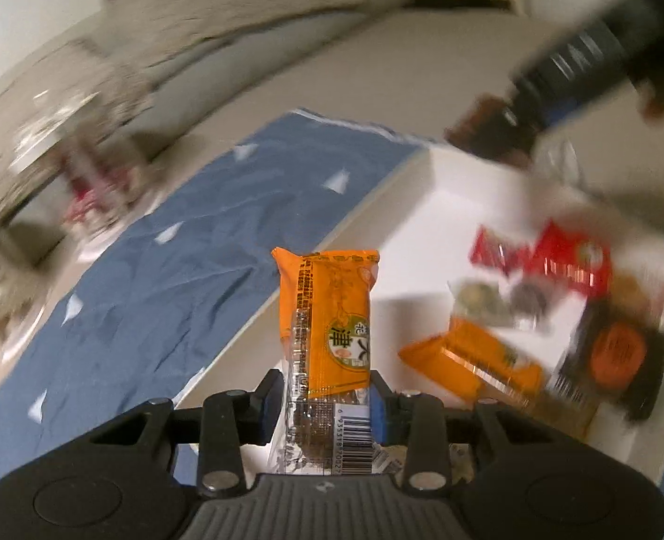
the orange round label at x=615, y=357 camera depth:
16.8 centimeters
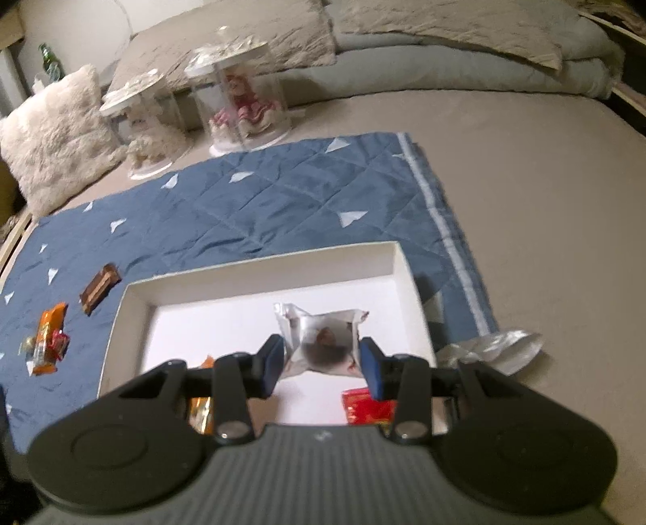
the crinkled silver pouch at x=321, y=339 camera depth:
13.7 centimeters
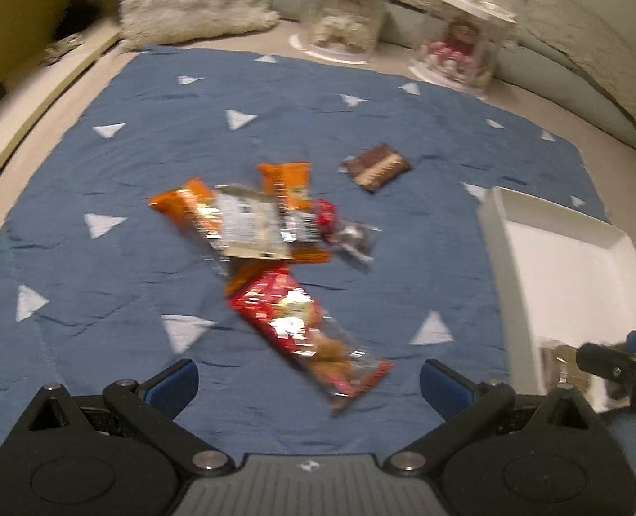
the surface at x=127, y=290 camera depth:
25.5 centimeters
